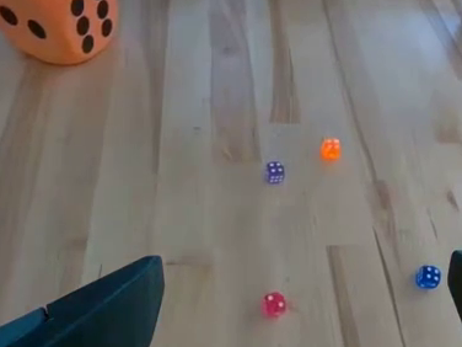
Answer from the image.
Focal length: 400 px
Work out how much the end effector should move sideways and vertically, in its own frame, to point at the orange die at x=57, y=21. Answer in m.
left 0.197 m, up 0.085 m

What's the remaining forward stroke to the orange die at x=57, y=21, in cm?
27.0 cm

